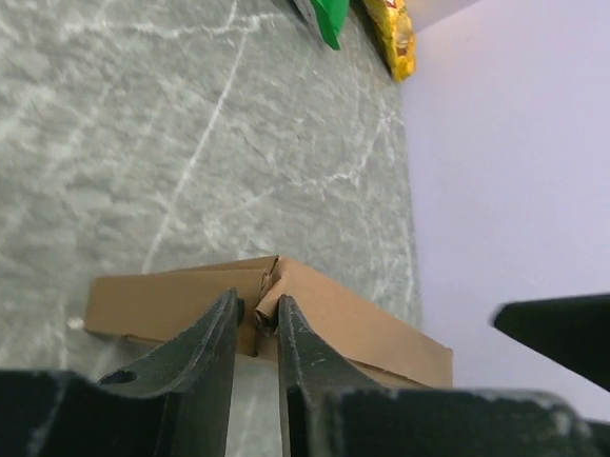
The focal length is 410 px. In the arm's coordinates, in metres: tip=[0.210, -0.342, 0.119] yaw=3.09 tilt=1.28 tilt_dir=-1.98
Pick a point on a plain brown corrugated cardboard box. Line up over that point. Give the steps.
Plain brown corrugated cardboard box: at (152, 305)
Spot straight below the gripper: (183, 310)
Error right in the image ≈ -0.003 m
Error up in the image ≈ 0.003 m
Image right, in the arm's axes = (cos(yaw), sin(yaw)) = (cos(3.09), sin(3.09)) = (-0.999, 0.052)
Image up, in the arm's axes = (-sin(yaw), cos(yaw)) = (-0.052, -0.999)
Move = error right × image right + error up × image up = -0.003 × (-0.999, 0.052) + 0.003 × (-0.052, -0.999) = (0.003, -0.003) m
New position = tip + move = (0.210, -0.342) + (0.003, -0.003) = (0.213, -0.345) m
Distance to move = √(0.003² + (-0.003)²) = 0.004 m
Lined up already (within 0.02 m)? 0.004 < 0.02, so yes
